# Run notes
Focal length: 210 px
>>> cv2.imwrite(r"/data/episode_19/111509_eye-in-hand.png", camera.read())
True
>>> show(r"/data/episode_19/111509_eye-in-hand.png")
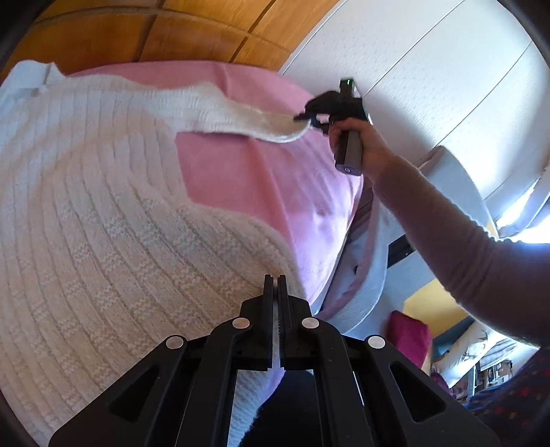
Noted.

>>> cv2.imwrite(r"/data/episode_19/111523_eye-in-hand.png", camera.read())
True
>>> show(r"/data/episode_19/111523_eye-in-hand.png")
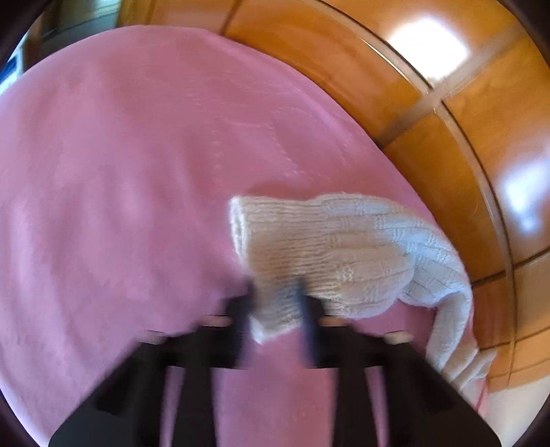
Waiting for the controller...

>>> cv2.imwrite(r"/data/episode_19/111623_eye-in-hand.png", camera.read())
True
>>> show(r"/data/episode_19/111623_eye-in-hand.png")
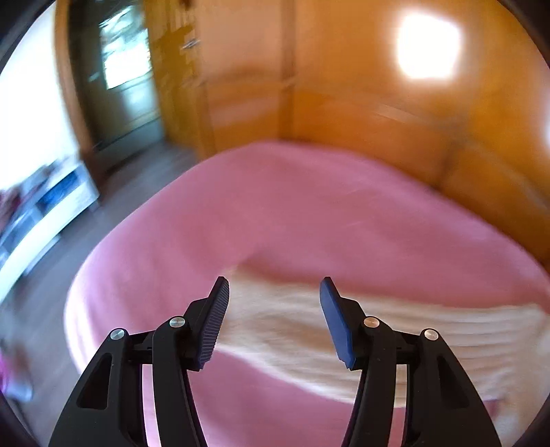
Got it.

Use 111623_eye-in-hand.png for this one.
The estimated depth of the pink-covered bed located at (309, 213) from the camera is 292 millimetres.
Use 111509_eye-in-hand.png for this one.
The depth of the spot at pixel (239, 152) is 268 millimetres.
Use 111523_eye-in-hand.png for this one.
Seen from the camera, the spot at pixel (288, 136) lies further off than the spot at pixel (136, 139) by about 70 millimetres.
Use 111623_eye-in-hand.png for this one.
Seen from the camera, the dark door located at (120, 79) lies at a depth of 1333 millimetres.
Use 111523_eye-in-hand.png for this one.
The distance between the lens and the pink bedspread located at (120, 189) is 100 millimetres.
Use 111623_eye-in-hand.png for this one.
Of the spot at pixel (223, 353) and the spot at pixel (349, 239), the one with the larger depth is the spot at pixel (349, 239).
